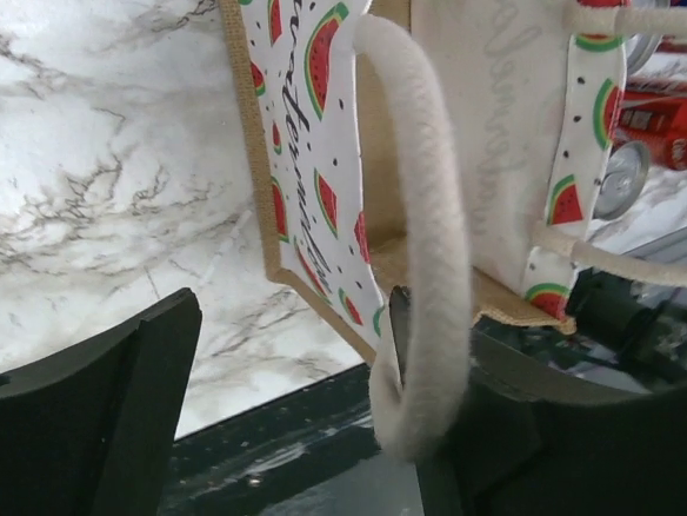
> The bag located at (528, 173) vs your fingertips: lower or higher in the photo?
The bag located at (528, 173) is higher in the photo.
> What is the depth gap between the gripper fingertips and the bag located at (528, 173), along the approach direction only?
10.7 centimetres.
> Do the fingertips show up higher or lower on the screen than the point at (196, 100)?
The fingertips are lower in the image.
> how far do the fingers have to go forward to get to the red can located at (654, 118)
Roughly 20.0 centimetres.
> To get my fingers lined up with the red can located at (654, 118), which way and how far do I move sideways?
Close to 25.7 centimetres to the right.
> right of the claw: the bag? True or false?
True
